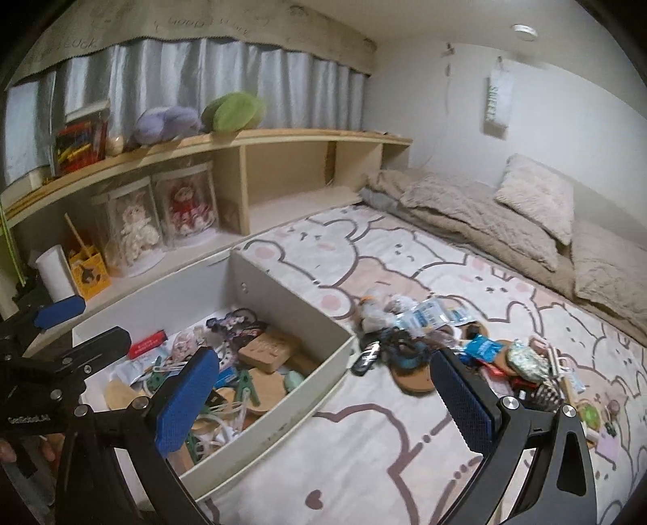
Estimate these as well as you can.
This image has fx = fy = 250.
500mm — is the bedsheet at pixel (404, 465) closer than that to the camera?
yes
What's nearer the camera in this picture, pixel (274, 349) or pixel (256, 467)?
pixel (256, 467)
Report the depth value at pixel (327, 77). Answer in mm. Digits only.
924
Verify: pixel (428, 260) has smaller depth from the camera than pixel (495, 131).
yes
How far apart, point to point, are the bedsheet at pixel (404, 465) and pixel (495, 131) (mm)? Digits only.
1345
